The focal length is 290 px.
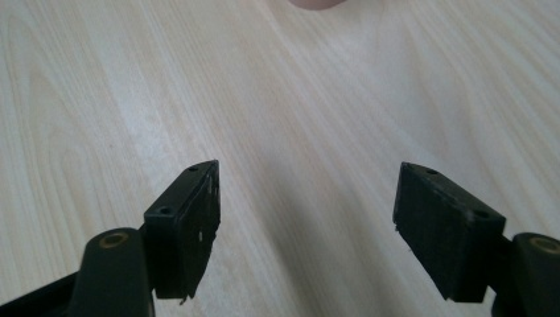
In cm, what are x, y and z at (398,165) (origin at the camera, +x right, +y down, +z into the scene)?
(5.6, 0.4, 13.5)

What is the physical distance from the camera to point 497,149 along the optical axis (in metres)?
0.132

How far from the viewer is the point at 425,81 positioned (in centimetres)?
14.1

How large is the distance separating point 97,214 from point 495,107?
202 millimetres

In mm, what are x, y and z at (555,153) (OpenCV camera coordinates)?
(125, -2, 129)

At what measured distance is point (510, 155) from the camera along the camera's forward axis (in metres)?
0.131

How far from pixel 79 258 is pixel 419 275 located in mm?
161

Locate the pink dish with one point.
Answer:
(317, 4)

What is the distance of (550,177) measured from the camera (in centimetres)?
12.8

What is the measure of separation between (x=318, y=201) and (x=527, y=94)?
4.39 inches

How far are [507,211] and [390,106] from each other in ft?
0.229

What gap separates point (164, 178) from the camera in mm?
144

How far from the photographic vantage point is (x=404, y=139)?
0.448 ft

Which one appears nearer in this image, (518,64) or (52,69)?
(518,64)

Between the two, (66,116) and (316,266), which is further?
(66,116)

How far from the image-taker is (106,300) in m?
0.048

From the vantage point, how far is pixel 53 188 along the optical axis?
14.8 cm

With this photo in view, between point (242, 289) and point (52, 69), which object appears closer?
point (242, 289)
